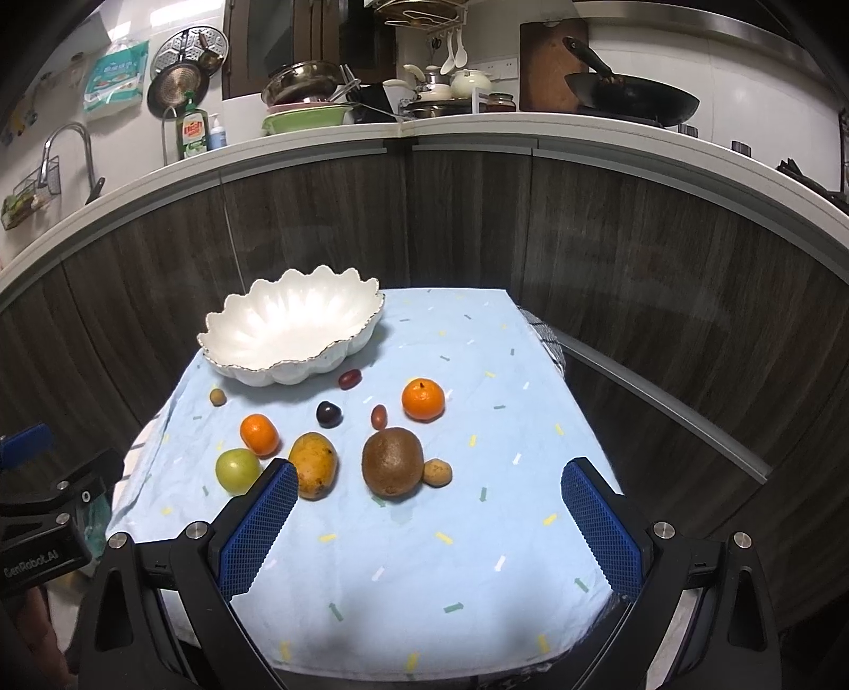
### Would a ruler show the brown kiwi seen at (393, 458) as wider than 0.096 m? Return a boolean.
false

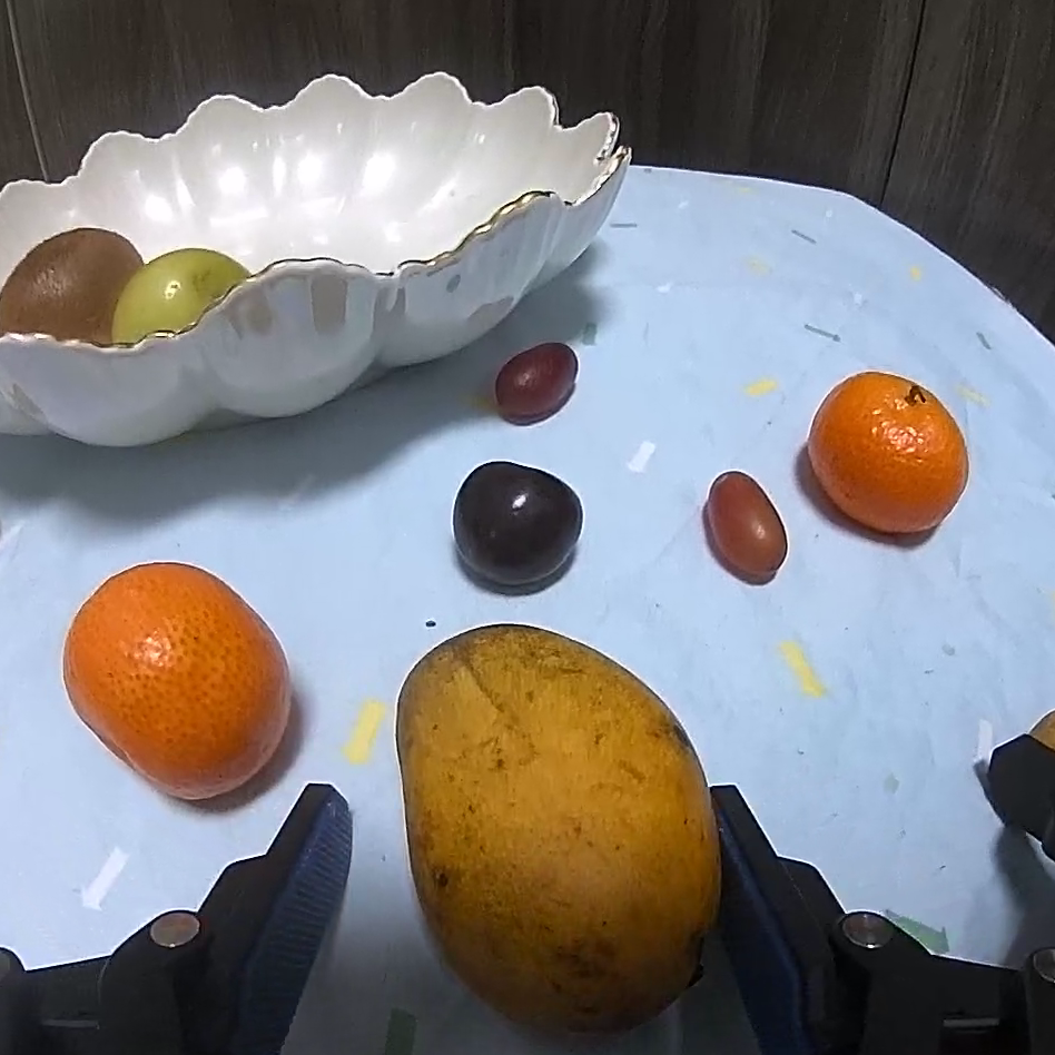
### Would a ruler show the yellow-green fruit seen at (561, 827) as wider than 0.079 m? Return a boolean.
false

